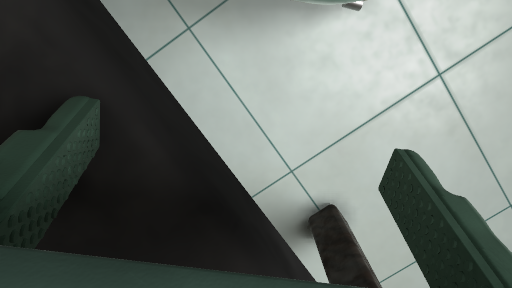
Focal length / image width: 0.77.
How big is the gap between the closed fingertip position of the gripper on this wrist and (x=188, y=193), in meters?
0.031

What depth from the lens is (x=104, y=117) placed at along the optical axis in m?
0.147

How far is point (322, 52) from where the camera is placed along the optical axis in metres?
0.871

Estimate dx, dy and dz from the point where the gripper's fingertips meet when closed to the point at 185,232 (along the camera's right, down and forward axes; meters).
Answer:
(-0.026, 0.035, 0.010)

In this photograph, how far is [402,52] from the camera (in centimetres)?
87.8

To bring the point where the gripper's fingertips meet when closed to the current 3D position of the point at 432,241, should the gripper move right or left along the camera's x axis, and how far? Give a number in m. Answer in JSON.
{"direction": "right", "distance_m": 0.056}

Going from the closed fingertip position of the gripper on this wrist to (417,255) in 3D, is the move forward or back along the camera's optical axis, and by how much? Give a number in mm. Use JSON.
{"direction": "back", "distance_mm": 25}

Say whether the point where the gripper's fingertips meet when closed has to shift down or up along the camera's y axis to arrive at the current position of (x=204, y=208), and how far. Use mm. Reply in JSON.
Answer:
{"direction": "down", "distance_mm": 25}

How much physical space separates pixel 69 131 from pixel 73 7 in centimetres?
5.5

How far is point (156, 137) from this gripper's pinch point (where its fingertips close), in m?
0.036

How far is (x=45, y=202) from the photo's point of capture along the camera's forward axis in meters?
0.104

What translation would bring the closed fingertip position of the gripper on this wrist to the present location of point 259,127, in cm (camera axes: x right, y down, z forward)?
(1.1, -3.9, 76.3)

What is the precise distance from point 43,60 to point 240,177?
2.685 ft

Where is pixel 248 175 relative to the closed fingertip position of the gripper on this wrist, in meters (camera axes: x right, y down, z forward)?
(-0.015, 0.074, 0.797)

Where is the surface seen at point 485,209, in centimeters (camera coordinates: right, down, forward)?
(57.8, 16.5, 100.1)

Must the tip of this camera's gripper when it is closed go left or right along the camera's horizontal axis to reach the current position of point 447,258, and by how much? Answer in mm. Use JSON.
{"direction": "right", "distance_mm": 57}

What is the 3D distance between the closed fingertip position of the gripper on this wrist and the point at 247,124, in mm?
762

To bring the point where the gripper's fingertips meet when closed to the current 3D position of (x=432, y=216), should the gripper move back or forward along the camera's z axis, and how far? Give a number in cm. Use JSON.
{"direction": "back", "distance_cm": 3.0}

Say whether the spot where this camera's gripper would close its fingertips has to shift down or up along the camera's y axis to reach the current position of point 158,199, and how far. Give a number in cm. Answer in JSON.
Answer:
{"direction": "down", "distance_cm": 2.1}

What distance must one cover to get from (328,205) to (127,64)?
0.857 m
